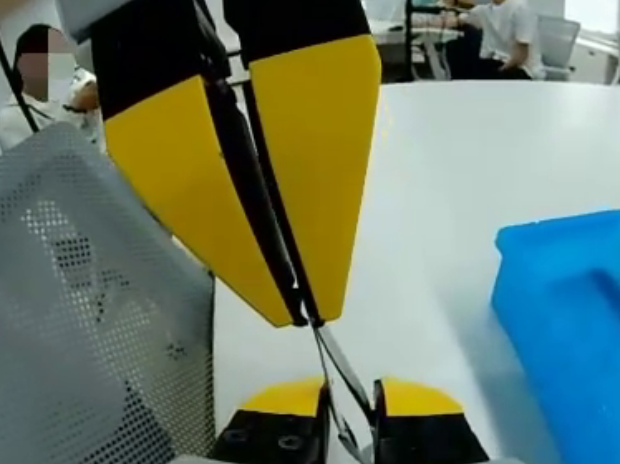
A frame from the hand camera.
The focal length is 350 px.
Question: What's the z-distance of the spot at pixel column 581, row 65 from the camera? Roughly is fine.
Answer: Close to 2.08 m.

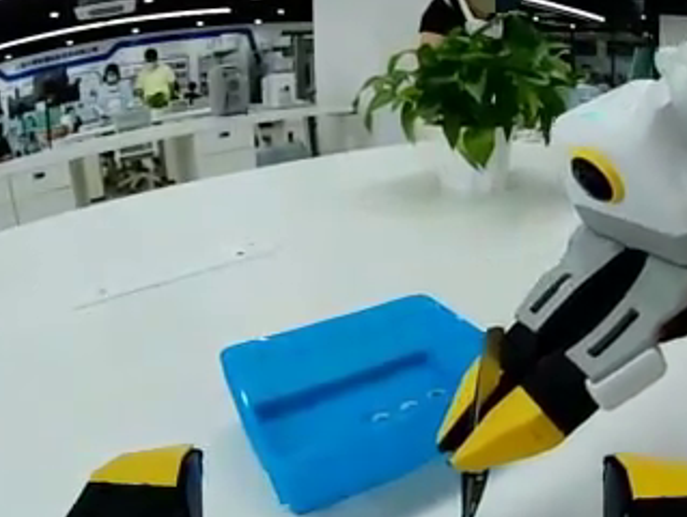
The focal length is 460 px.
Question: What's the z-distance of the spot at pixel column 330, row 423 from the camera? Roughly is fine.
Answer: Close to 0.30 m.

